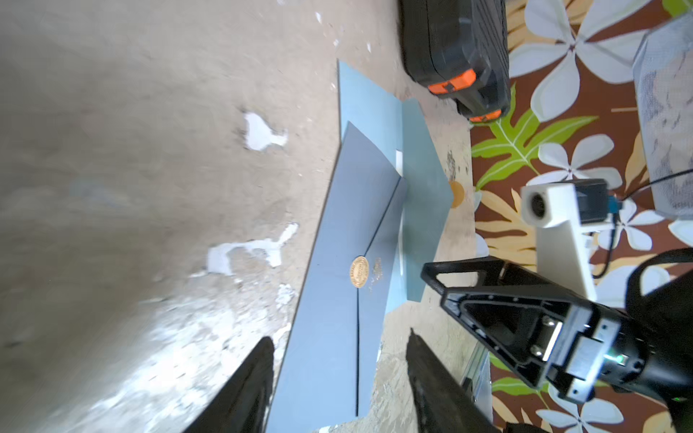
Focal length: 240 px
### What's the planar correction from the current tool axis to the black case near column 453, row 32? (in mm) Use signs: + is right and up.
+116, +132

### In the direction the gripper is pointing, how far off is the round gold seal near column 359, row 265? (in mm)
116

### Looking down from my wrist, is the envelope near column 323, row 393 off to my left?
yes

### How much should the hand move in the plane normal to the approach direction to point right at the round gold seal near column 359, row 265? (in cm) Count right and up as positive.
+1.4, -5.3

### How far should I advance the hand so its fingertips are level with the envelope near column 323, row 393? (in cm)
4.5

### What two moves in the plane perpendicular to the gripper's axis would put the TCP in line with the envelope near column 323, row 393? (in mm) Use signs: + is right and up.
-16, -111

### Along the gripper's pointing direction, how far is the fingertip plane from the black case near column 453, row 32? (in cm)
24.6

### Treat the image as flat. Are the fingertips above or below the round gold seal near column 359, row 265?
below

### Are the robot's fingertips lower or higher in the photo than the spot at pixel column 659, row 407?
higher

